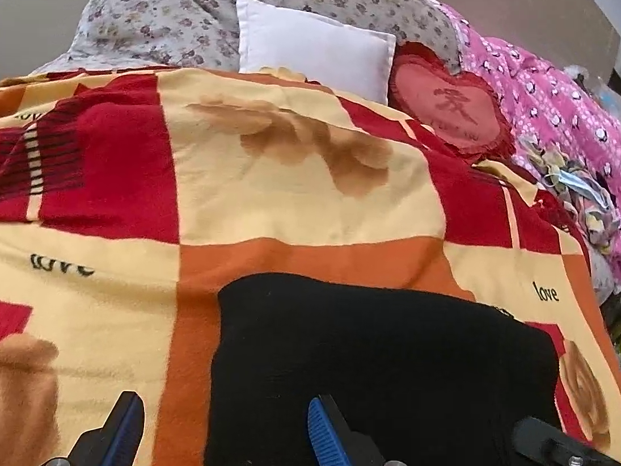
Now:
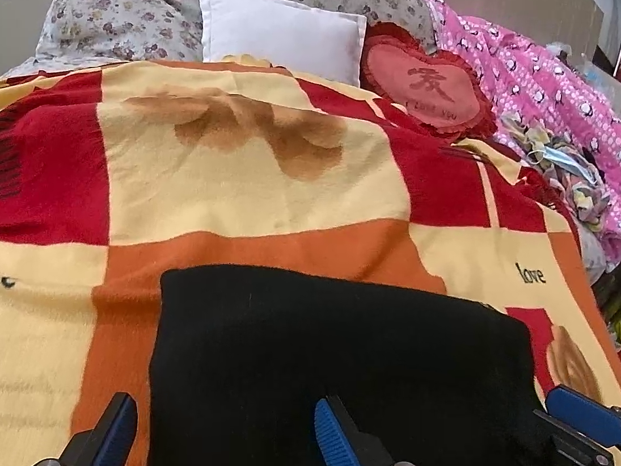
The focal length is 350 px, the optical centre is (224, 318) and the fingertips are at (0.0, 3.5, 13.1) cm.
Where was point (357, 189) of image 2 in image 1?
[399, 208]
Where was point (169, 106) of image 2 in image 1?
[236, 117]
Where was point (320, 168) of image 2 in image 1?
[368, 186]
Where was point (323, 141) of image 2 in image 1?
[371, 161]
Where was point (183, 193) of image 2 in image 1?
[249, 200]
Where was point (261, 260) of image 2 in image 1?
[319, 268]
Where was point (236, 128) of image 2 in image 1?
[297, 144]
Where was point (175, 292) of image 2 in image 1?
[251, 292]
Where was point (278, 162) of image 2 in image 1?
[333, 178]
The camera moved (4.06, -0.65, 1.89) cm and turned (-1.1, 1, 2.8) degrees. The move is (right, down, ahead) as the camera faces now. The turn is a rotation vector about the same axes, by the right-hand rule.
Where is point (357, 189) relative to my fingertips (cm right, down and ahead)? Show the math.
Match in image 1: (399, 208)
Lens distortion: too large to triangulate
Depth by eye ≈ 26.6 cm
Right of the camera ≈ 11.1 cm
Down from the camera ≈ -10.8 cm
Offset = (right, down, depth) - fingertips = (11.1, -10.8, 26.6) - (0.0, 3.5, 13.1) = (11.1, -14.3, 13.5) cm
If I closed now, would that point be between the fingertips? no
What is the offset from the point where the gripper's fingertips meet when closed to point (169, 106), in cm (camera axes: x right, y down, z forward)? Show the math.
Match in image 1: (236, 117)
Lens distortion: too large to triangulate
Depth by eye ≈ 24.8 cm
Right of the camera ≈ -4.5 cm
Down from the camera ≈ -17.4 cm
Offset = (right, down, depth) - fingertips = (-4.5, -17.4, 24.8) - (0.0, 3.5, 13.1) = (-4.5, -20.9, 11.7) cm
If I closed now, would that point be between the fingertips? no
